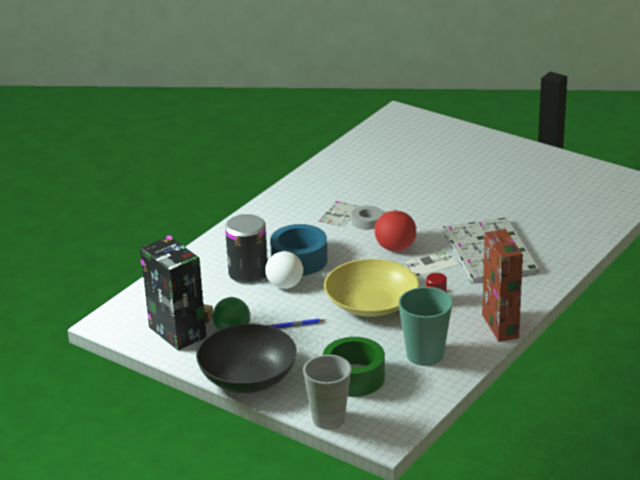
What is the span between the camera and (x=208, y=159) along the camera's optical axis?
5.20 m

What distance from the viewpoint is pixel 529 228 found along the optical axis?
298.6 cm

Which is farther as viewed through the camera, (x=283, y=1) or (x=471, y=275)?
(x=283, y=1)

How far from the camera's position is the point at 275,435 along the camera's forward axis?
3960mm

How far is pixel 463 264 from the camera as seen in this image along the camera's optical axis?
287.3 cm

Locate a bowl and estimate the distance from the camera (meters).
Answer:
(246, 357), 2.650 meters

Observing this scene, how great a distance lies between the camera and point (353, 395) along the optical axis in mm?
2558

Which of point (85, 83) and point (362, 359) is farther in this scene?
point (85, 83)

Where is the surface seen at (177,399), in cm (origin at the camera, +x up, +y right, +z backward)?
(-41.7, -37.3, -409.8)

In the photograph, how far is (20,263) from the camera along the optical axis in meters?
4.68

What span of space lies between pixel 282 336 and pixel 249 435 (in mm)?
1374

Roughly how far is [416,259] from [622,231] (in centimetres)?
40.2

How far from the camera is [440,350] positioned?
8.582 feet

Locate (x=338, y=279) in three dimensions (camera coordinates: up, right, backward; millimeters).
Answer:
(-71, 33, -2814)

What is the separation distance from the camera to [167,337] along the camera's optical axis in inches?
106.13

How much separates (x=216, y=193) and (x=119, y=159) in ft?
1.36

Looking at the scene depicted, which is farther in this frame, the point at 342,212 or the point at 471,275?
the point at 342,212

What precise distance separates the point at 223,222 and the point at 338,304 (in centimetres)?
41.1
